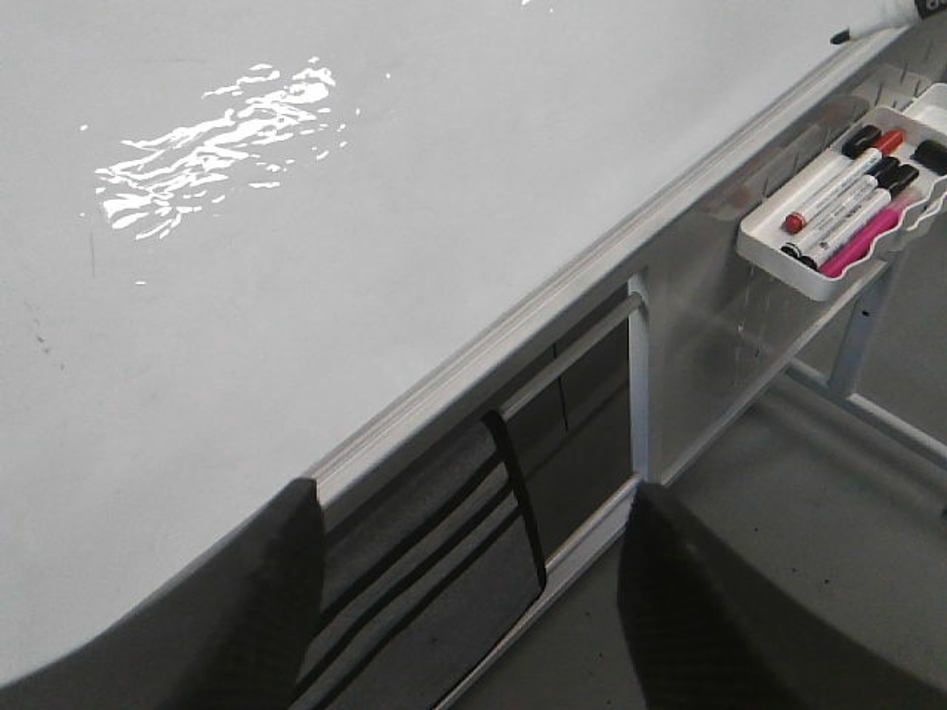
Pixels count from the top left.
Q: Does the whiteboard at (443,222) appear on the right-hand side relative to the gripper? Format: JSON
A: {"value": false}
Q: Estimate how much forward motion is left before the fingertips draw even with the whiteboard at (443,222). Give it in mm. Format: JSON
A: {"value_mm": 241}
